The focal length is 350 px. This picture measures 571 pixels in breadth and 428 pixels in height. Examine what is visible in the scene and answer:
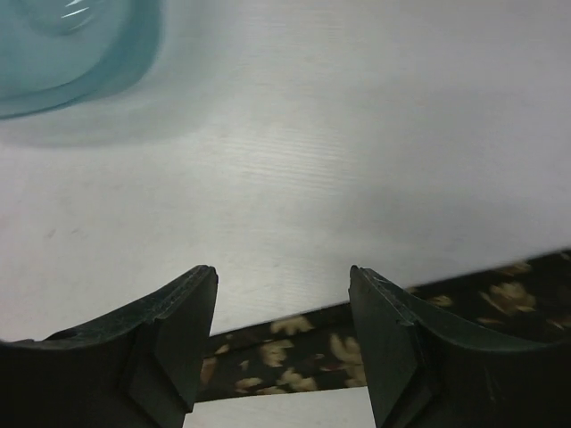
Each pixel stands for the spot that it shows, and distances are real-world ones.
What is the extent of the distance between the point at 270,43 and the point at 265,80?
0.029m

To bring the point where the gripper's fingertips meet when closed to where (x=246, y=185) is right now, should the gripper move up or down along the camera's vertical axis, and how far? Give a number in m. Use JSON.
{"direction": "up", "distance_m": 0.040}

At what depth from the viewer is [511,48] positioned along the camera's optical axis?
24.1 cm

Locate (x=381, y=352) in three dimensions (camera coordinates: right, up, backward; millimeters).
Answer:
(30, -43, -107)

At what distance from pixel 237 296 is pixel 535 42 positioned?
28.4 cm

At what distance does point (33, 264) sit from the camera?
316 millimetres

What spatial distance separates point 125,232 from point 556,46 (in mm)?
351

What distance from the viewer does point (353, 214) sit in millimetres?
265

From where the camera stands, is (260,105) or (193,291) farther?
(260,105)

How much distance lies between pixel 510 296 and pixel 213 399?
242 mm

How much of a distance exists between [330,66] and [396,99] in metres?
0.055

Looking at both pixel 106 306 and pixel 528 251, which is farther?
pixel 106 306

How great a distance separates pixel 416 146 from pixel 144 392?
9.28 inches

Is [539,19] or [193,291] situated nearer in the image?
[193,291]

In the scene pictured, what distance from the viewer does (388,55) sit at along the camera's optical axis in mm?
255

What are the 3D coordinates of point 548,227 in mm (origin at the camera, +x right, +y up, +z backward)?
(185, -11, -243)

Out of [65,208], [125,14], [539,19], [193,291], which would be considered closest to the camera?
[193,291]

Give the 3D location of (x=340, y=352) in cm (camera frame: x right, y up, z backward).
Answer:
(4.2, -10.5, -26.2)

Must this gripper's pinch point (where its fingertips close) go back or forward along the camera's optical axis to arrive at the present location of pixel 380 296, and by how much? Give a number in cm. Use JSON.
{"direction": "back", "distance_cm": 4.3}

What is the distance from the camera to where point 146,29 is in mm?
284

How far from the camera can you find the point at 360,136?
0.261 metres

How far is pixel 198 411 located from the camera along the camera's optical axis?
0.297 m

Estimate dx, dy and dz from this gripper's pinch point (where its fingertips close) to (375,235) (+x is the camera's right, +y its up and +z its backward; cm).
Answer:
(7.2, 0.1, -11.4)

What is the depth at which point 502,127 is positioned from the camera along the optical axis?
245mm

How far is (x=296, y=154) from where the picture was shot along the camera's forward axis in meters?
0.270

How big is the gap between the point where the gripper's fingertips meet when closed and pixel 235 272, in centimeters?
14.3

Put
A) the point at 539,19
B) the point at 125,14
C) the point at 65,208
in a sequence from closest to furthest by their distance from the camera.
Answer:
the point at 539,19, the point at 125,14, the point at 65,208
